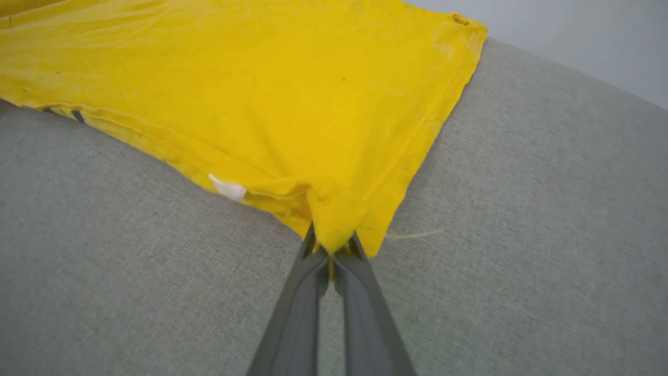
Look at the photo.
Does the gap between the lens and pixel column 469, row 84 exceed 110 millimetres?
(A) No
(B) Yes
B
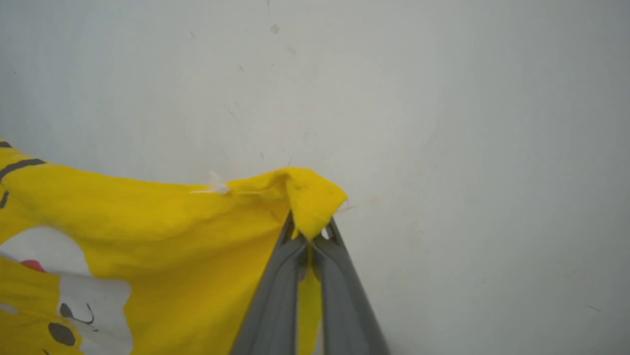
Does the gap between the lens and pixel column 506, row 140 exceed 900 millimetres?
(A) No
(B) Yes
A
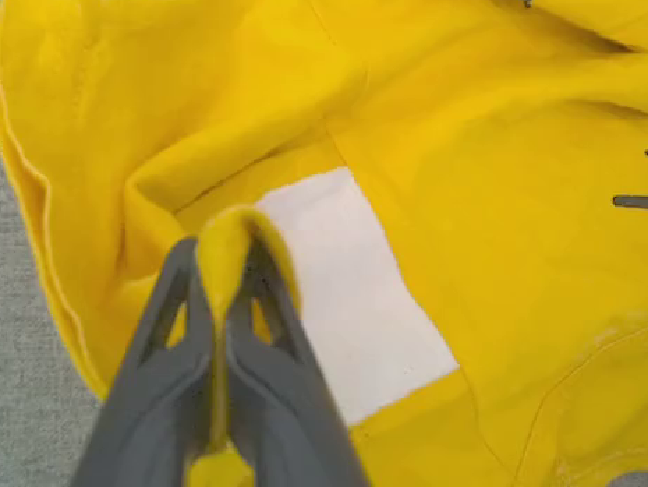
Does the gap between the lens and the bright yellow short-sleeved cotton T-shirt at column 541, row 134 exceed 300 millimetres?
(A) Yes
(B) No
B
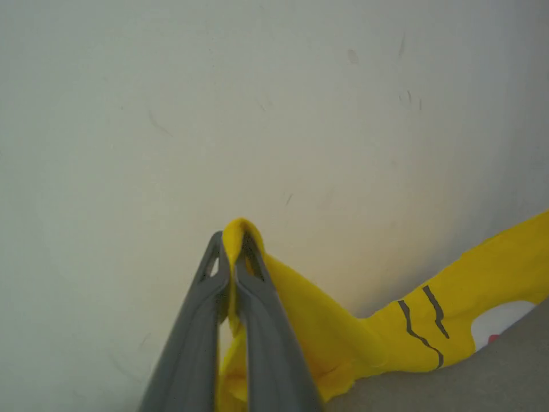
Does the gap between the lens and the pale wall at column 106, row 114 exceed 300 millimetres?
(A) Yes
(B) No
B
